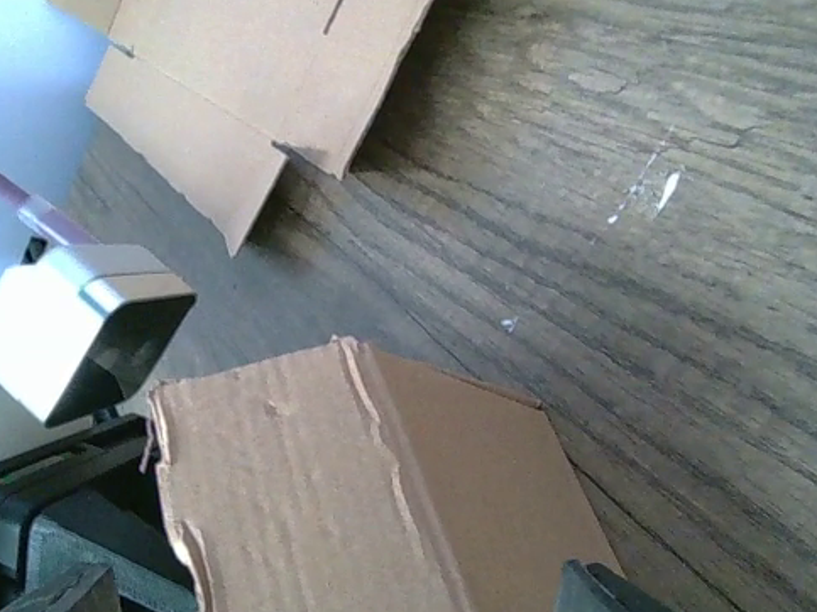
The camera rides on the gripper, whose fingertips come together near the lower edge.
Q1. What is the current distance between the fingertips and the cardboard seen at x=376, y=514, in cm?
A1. 3.5 centimeters

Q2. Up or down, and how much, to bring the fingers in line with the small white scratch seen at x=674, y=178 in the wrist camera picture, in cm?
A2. Up 3.9 centimeters

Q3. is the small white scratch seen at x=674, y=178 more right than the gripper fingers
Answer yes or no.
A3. Yes

